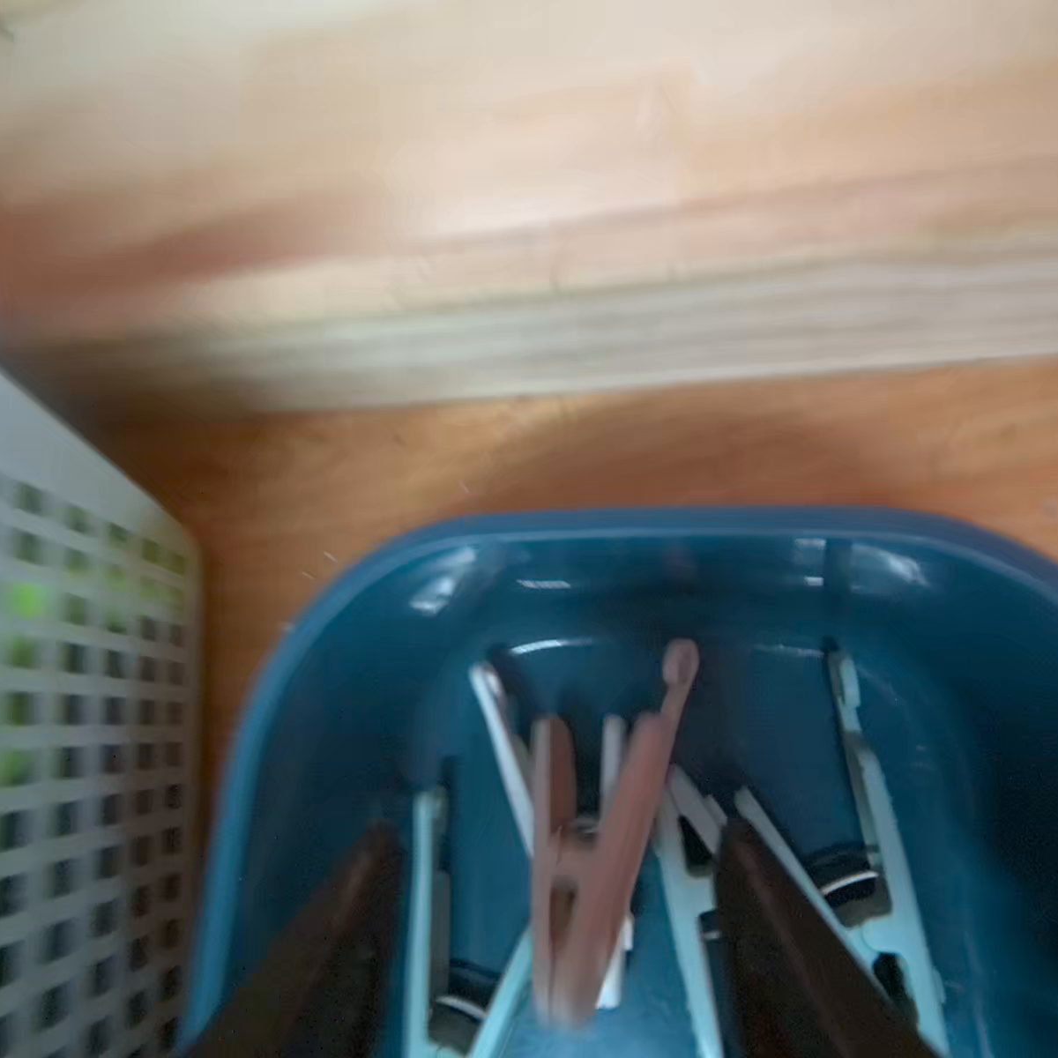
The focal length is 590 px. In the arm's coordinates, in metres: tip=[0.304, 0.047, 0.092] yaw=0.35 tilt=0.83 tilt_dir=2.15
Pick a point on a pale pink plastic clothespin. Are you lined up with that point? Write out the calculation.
Pale pink plastic clothespin: at (580, 872)
Where the gripper would land if it went straight down: (609, 820)
Error right in the image: about -0.007 m
Error up in the image: about -0.010 m
Image right, in the arm's axes = (cos(yaw), sin(yaw)) = (cos(0.35), sin(0.35)) = (0.939, 0.343)
Image up, in the arm's axes = (-sin(yaw), cos(yaw)) = (-0.343, 0.939)
Move = error right * image right + error up * image up = -0.007 * (0.939, 0.343) + (-0.010) * (-0.343, 0.939) = (-0.003, -0.012) m
Target = tip + move = (0.304, 0.047) + (-0.003, -0.012) = (0.301, 0.035) m
Distance to move = sqrt((-0.003)^2 + (-0.012)^2) = 0.012 m
Lined up (within 0.02 m)? 0.012 < 0.02, so yes
